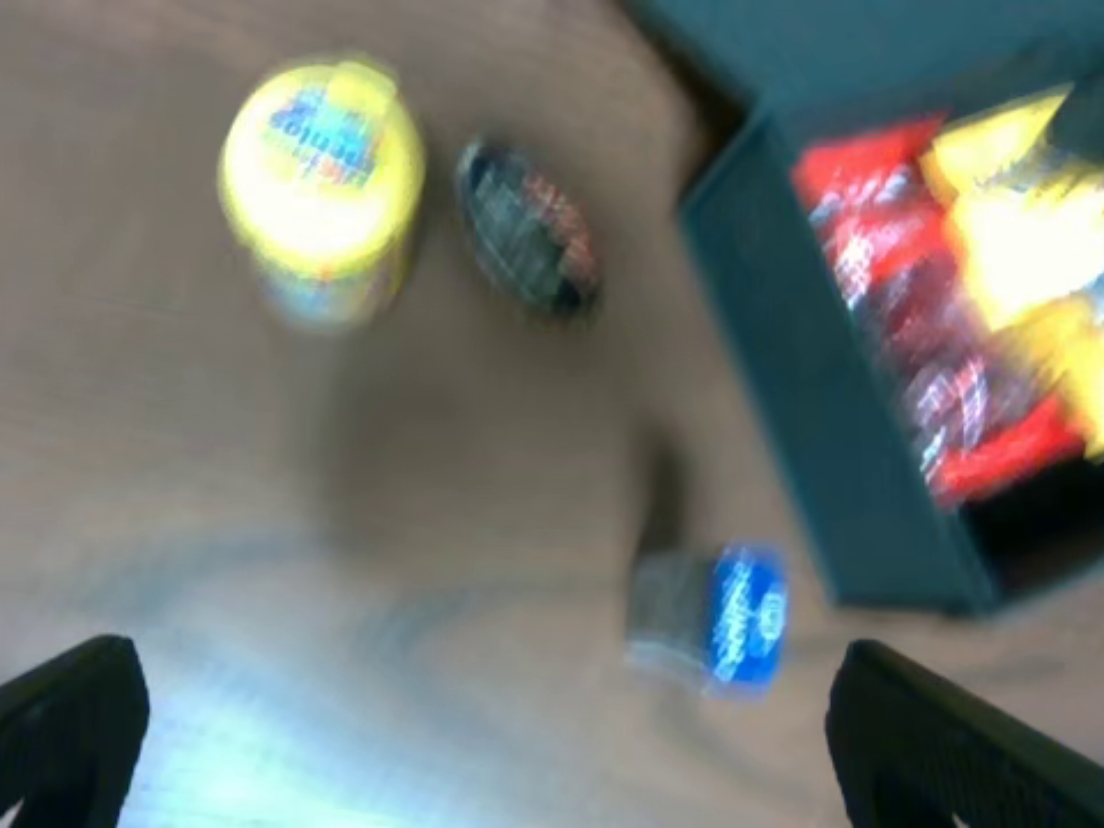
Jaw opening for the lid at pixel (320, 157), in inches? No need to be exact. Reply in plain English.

Probably around 2 inches.

